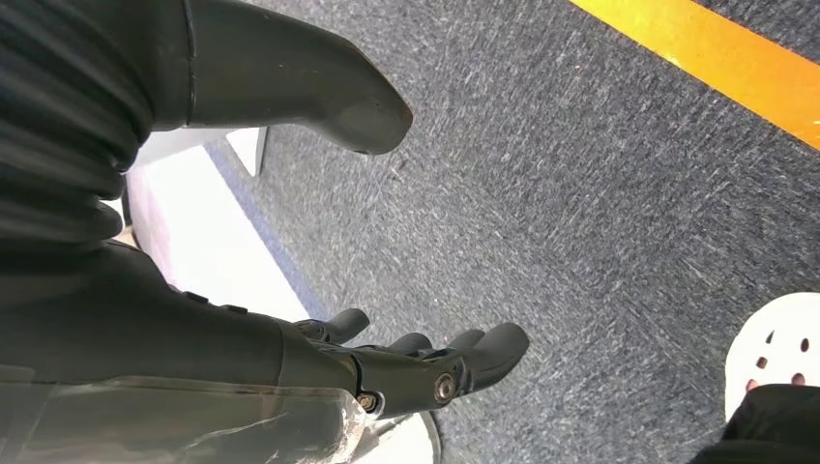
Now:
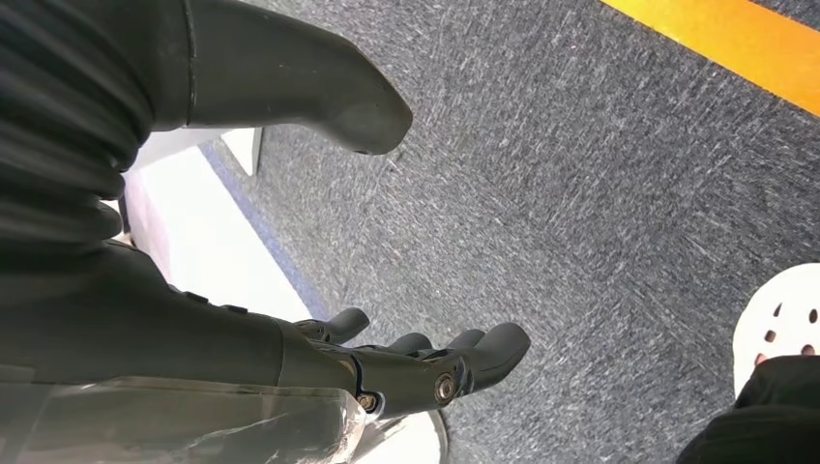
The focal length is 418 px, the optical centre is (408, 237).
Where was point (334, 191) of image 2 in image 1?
[336, 196]
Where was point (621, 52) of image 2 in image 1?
[624, 75]
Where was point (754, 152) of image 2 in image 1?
[752, 179]
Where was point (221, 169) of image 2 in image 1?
[225, 169]
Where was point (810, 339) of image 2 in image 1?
[801, 368]
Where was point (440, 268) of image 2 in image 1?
[439, 277]
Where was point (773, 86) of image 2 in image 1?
[772, 116]
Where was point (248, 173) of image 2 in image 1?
[251, 174]
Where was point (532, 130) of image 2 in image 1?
[534, 147]
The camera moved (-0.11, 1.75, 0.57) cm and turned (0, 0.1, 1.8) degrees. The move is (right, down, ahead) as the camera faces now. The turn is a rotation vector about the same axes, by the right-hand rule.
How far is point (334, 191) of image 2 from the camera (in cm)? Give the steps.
In image 1: (336, 196)
Lens distortion: small
Corrected for the turn = (336, 196) rotated by (0, -0.1, -1.8) degrees = (334, 198)
Disparity in y = 198 - 191 = 7 px, too small to triangulate
Depth ≈ 104.7 cm
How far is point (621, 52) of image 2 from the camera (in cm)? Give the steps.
In image 1: (624, 75)
Lens distortion: small
Corrected for the turn = (624, 75) rotated by (0, -0.1, -1.8) degrees = (618, 68)
Disparity in y = 68 - 52 = 16 px
Pixels from centre = 68 - 237 = -169 px
Depth = (focal length * move down - pixels from centre * move ahead) / disparity = (418 * 1.75 - (-169) * 0.57) / 16 = (731.5 - (-96.33)) / 16 = 827.83 / 16 = 51.7 cm
